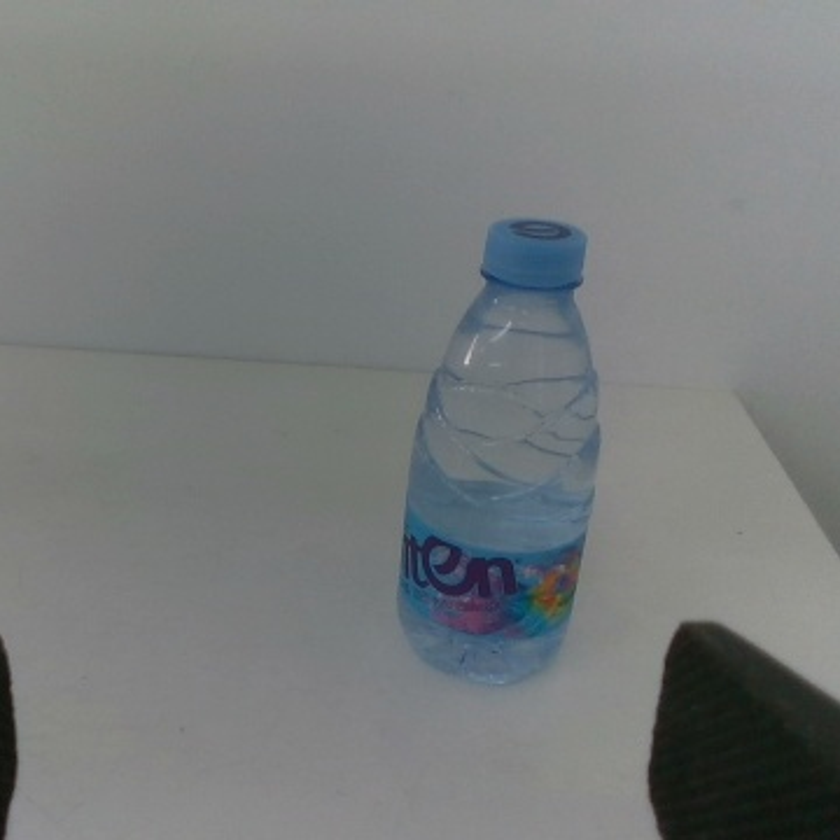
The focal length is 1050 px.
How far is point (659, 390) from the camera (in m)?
0.64
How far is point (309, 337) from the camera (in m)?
0.65
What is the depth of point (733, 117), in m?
0.57
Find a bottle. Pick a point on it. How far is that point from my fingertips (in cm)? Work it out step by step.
Where the fingertips would meet: pixel (339, 699), depth ≈ 11.9 cm
Bottle: pixel (500, 493), depth ≈ 35.2 cm
Forward = object depth - fingertip depth = 35.2 - 11.9 = 23.3 cm
Right of the fingertips ≈ 6.7 cm
Down from the fingertips ≈ -0.6 cm
Total distance = √(forward² + right² + down²) = √(23.3² + 6.7² + (-0.6)²) = 24.3 cm
